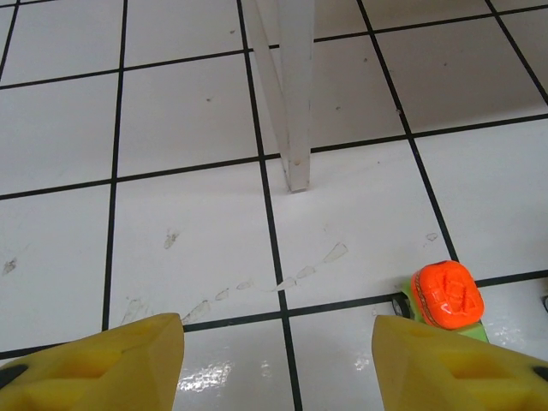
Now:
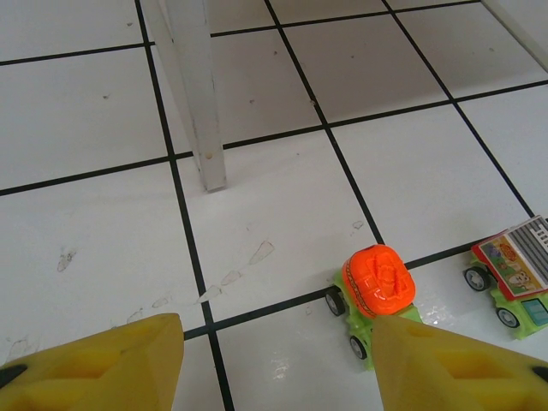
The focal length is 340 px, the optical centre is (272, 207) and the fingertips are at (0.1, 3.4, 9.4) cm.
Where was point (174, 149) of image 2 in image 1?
[264, 150]
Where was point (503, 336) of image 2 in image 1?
out of view
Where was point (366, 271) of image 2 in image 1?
[434, 285]
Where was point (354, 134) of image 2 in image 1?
[438, 145]
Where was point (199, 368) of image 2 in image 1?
[272, 349]
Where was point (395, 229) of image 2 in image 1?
[471, 245]
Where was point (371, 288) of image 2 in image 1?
[438, 301]
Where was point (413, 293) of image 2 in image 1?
[482, 312]
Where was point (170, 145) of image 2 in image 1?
[261, 146]
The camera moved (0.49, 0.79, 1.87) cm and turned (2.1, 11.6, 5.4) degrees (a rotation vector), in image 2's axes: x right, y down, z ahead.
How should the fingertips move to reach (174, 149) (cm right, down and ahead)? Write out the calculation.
Match in image 1: (264, 150)
Lens distortion: small
Without the rotation = (264, 150) rotated by (-2.1, -11.6, -5.4) degrees = (189, 166)
Disparity in y = 166 - 149 = 17 px
Pixels from centre = 166 - 207 = -41 px
Depth = (focal length * move down - pixels from centre * move ahead) / disparity = (340 * 0.79 - (-41) * 1.87) / 17 = (268.6 - (-76.67)) / 17 = 345.27 / 17 = 20.3 cm
Right of the camera = (x - centre x) * depth / focal length = (174 - 272) * 20.3 / 340 = -5.9 cm
Down from the camera = (y - centre y) * depth / focal length = (149 - 207) * 20.3 / 340 = -3.5 cm
From the fingertips = (right, down, depth) - fingertips = (-5.9, -3.5, 20.3) - (0.1, 3.4, 9.4) = (-6.0, -6.9, 10.9) cm
Would the fingertips close on that exact spot? no
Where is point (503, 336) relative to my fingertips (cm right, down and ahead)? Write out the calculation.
Match in image 1: out of view, so can't triangulate
Estimated depth ~ 17.1 cm
Right of the camera ~ 11.8 cm
Down from the camera ~ 6.6 cm
From the fingertips = (right, down, depth) - fingertips = (11.8, 6.6, 17.1) - (0.1, 3.4, 9.4) = (11.7, 3.2, 7.7) cm
Would the fingertips close on that exact spot? no
